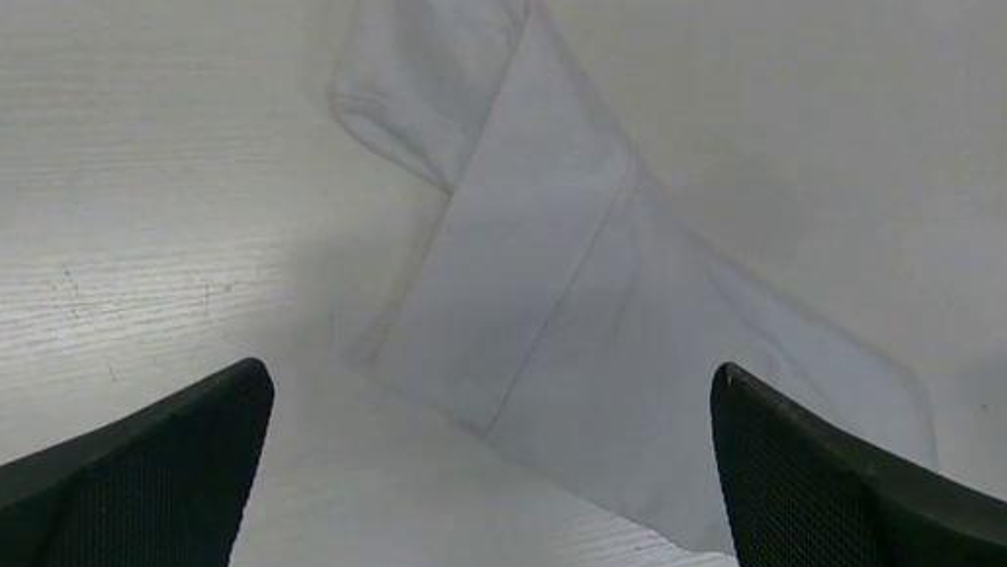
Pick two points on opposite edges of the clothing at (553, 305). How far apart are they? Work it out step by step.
Physical span ~ 14.9 cm
Opposite edges: (444, 413), (666, 195)
Span in pixels = sqrt((666 - 444)**2 + (413 - 195)**2) = 311 px
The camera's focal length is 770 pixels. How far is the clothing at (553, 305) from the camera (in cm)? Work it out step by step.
Depth = focal length * physical span / span in pixels = 770 * 14.9 / 311 = 36.9 cm
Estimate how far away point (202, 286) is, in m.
0.333
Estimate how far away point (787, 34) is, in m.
0.409
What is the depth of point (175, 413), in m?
0.113
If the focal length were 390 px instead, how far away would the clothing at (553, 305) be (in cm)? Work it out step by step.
Depth = focal length * physical span / span in pixels = 390 * 14.9 / 311 = 18.7 cm
